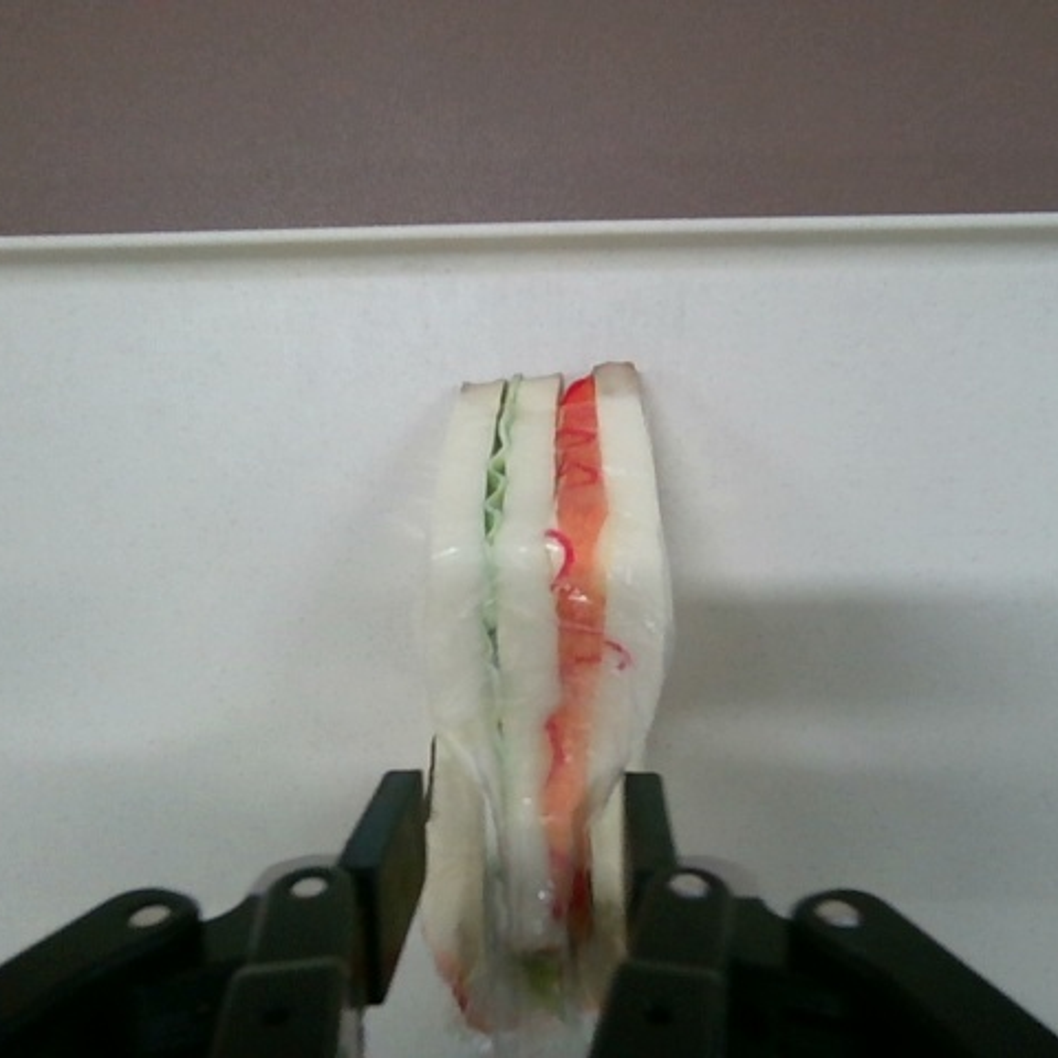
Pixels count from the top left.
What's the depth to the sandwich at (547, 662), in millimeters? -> ~164 mm
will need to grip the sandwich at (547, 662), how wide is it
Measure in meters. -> ~0.044 m
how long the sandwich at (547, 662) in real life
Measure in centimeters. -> ~14.1 cm
